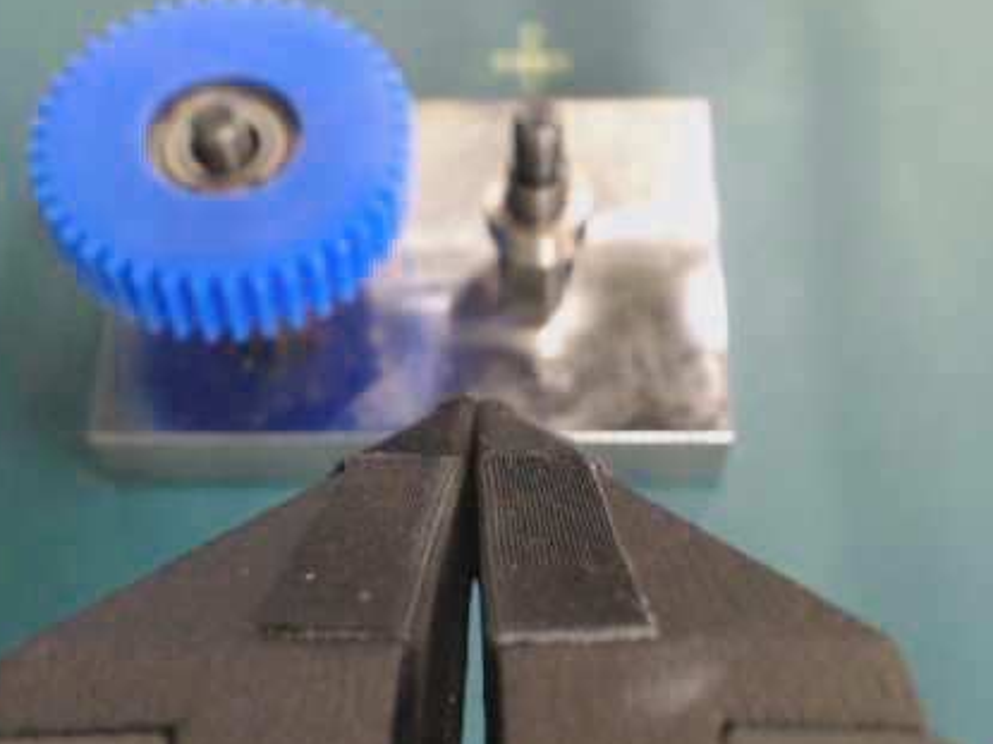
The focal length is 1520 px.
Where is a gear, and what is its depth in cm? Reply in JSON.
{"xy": [218, 147], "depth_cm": 32.9}
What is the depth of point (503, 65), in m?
0.43
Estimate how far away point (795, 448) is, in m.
0.37
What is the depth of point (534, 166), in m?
0.33
